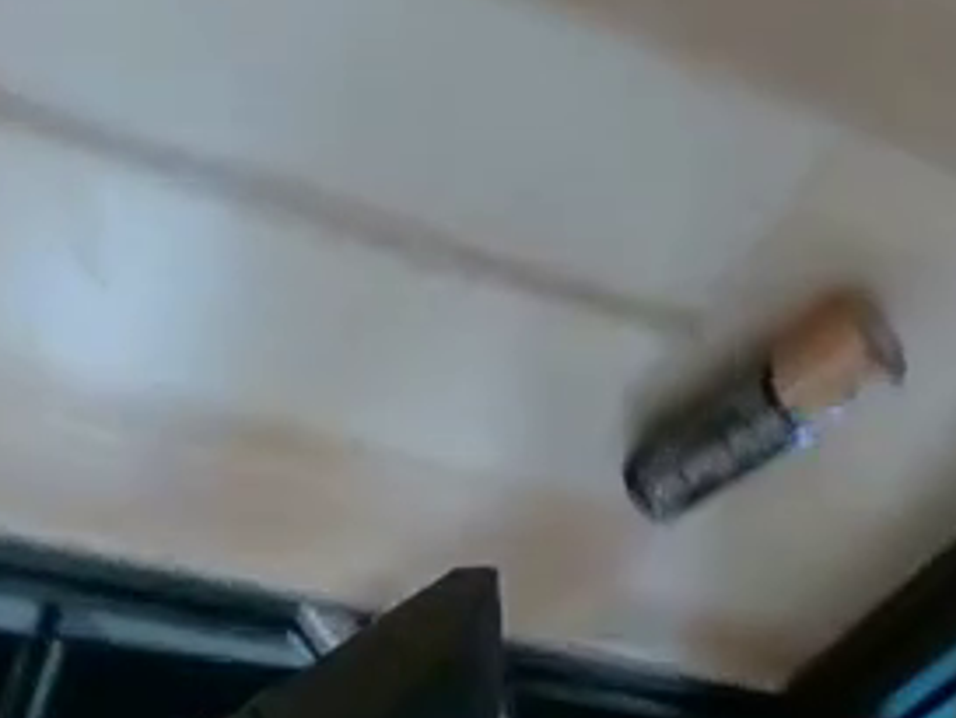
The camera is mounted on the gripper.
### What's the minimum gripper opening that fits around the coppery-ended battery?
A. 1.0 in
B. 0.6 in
B. 0.6 in

